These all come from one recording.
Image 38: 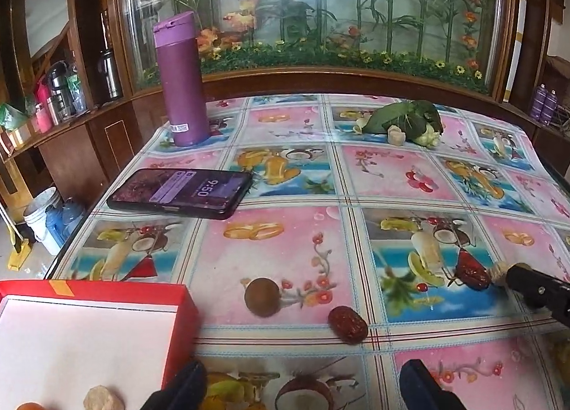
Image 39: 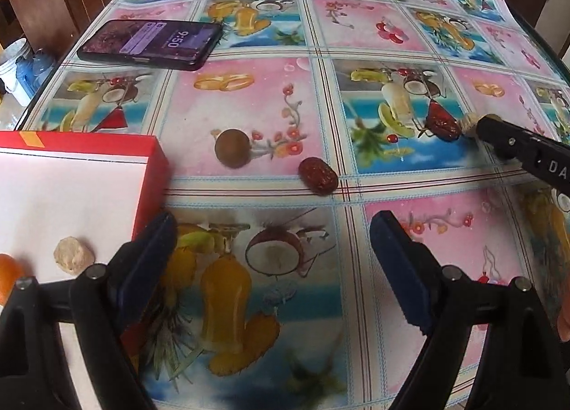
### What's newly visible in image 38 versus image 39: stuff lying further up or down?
up

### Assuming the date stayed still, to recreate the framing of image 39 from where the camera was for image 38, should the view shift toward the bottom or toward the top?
toward the bottom

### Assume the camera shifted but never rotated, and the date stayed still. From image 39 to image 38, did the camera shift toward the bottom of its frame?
no

